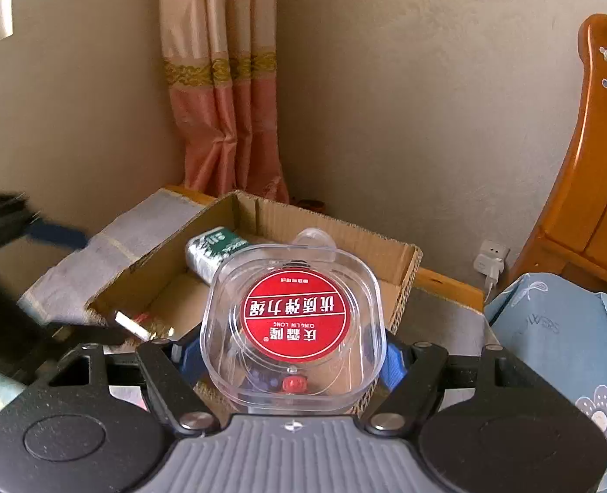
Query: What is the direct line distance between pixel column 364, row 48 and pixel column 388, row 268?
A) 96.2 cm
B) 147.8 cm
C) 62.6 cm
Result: C
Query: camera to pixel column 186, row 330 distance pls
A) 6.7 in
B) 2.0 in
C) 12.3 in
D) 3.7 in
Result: C
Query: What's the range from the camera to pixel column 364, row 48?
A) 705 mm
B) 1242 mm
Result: A
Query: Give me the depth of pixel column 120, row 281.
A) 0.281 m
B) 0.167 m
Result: A
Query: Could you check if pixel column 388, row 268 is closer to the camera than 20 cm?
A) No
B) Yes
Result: A
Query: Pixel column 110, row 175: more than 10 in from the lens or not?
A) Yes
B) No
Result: A
